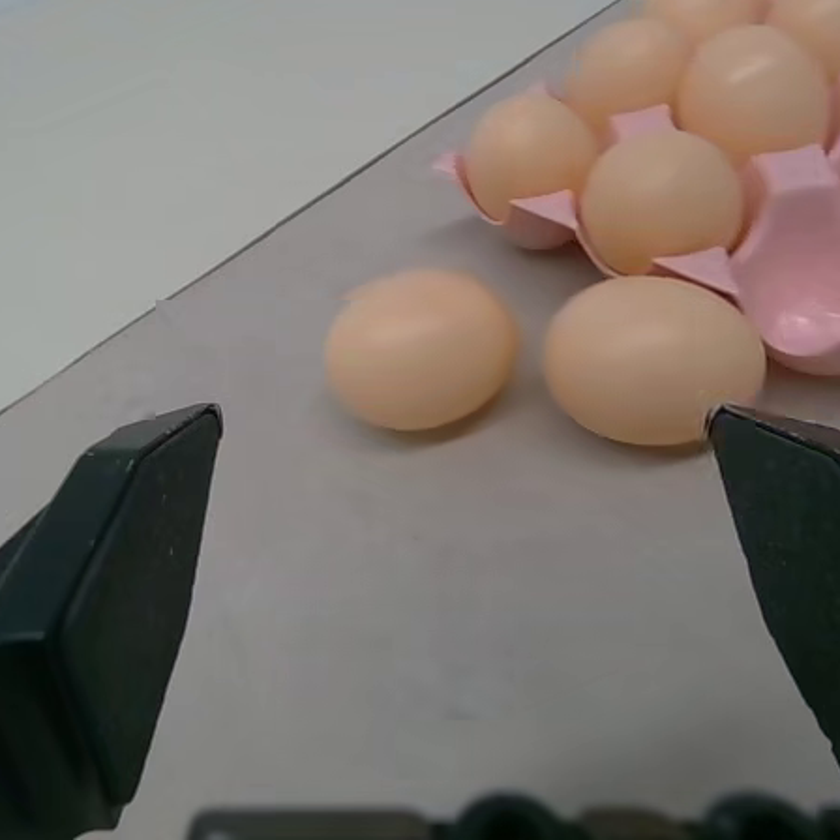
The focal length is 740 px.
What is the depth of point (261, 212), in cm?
28.1
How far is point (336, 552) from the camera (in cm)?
17.0
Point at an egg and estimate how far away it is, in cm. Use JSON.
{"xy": [647, 353], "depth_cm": 15.9}
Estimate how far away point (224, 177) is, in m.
0.305
